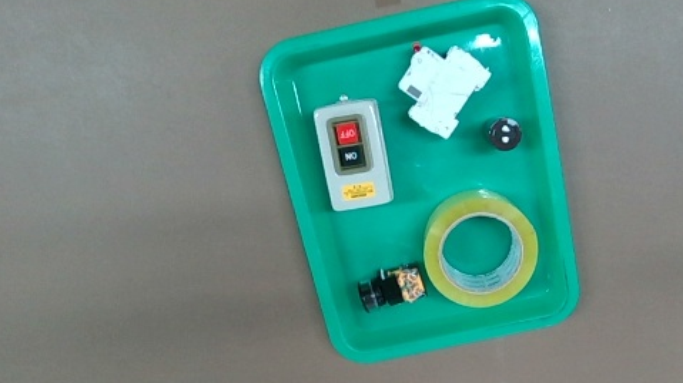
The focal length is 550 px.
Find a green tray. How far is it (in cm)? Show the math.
Position in the image: (357, 60)
Edge pixels: (390, 15), (462, 342)
Span in the image = sqrt((462 - 390)**2 + (342 - 15)**2) = 335 px
Physical span ~ 33.2 cm
Distance from the camera = focal length * physical span / span in the image = 550 * 33.2 / 335 = 54.5 cm
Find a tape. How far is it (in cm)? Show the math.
Position in the image: (491, 288)
Edge pixels: (437, 208), (519, 291)
Span in the image = sqrt((519 - 437)**2 + (291 - 208)**2) = 117 px
Physical span ~ 11.5 cm
Distance from the camera = focal length * physical span / span in the image = 550 * 11.5 / 117 = 54.1 cm
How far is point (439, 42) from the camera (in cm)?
53.0
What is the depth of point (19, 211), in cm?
56.7
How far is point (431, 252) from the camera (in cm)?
53.4
